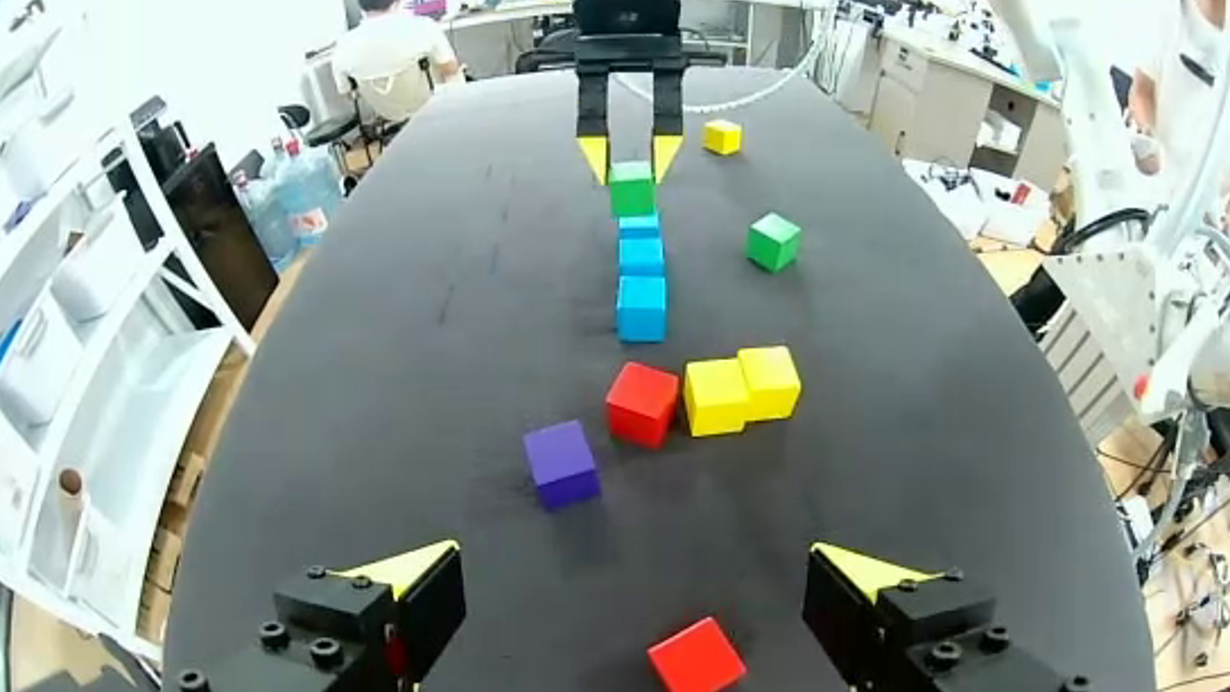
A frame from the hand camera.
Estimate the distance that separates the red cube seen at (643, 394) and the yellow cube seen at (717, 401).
The red cube seen at (643, 394) and the yellow cube seen at (717, 401) are 3.9 cm apart.
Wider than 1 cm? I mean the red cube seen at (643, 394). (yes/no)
yes
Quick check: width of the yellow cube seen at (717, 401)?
The width across the yellow cube seen at (717, 401) works out to 3.3 cm.
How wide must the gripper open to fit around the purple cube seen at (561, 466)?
The width across the purple cube seen at (561, 466) works out to 3.0 cm.
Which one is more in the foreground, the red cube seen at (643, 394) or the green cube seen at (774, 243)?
Between the red cube seen at (643, 394) and the green cube seen at (774, 243), the one closer to the camera is the red cube.
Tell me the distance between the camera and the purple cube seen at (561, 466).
The purple cube seen at (561, 466) lies at roughly 22.4 cm from the camera.
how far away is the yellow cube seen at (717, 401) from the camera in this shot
The distance between the lens and the yellow cube seen at (717, 401) is 24.6 cm.
